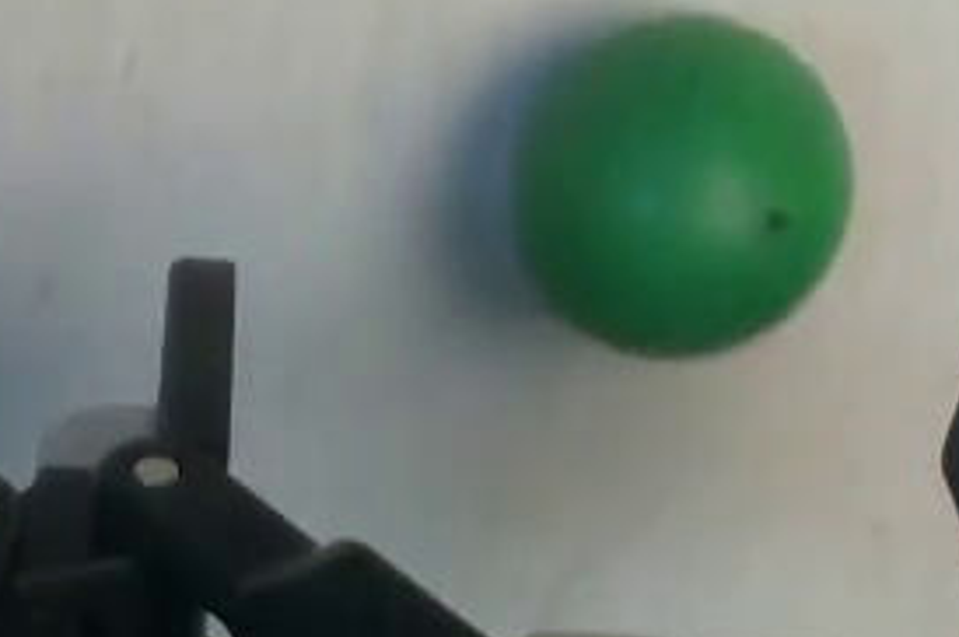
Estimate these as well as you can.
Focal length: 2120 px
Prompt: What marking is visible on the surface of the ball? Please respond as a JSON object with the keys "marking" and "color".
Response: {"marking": "small spot", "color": "dark"}

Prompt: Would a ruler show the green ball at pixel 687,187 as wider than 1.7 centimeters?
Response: Yes

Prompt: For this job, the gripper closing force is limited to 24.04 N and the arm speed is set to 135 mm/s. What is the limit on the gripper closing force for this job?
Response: 24.04 N

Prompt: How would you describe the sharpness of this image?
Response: Somewhat soft and blurry.

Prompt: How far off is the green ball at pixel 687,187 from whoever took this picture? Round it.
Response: Somewhere near 25 centimeters.

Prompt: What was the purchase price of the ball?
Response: The price of the ball cannot be determined from the photo.

